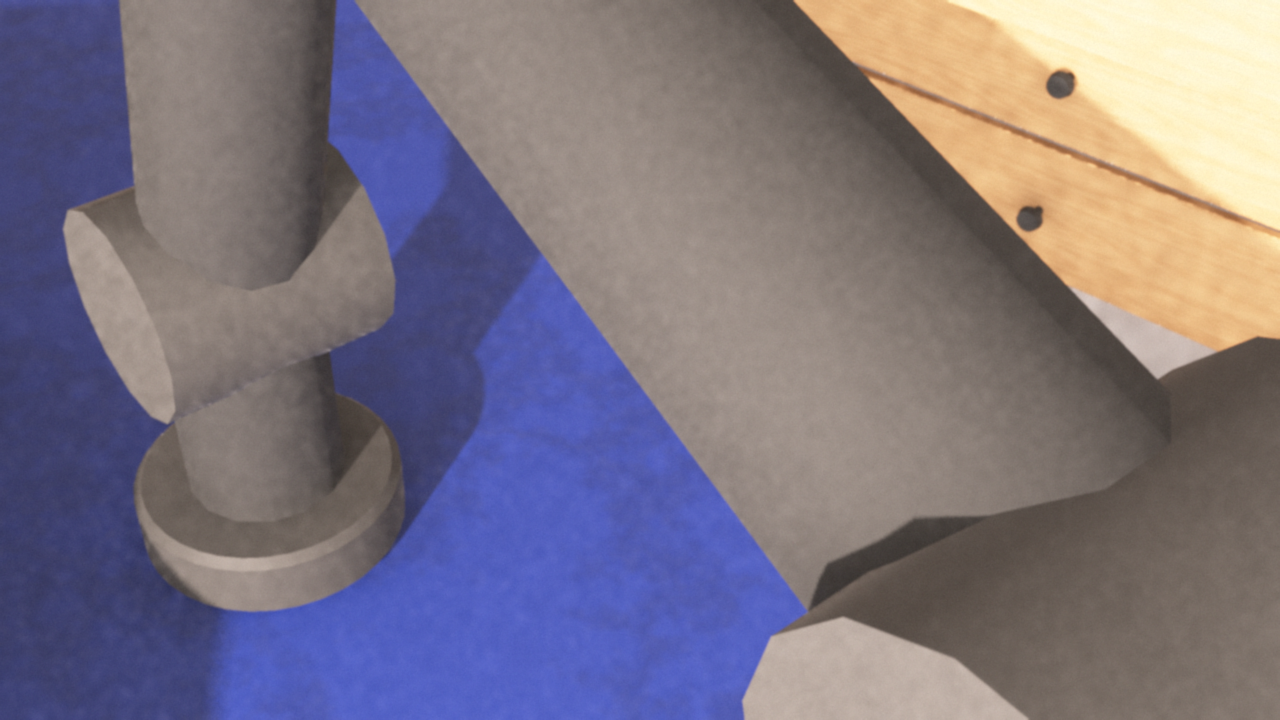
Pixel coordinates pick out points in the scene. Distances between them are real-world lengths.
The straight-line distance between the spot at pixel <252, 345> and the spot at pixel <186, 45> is 14.8 cm.
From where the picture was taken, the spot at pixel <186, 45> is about 50.3 cm away.
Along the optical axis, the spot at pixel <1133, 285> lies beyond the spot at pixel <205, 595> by 87.8 cm.
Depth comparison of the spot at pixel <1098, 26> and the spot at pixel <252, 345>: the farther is the spot at pixel <1098, 26>.
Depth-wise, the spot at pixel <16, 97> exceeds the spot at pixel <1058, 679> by 83.6 cm.
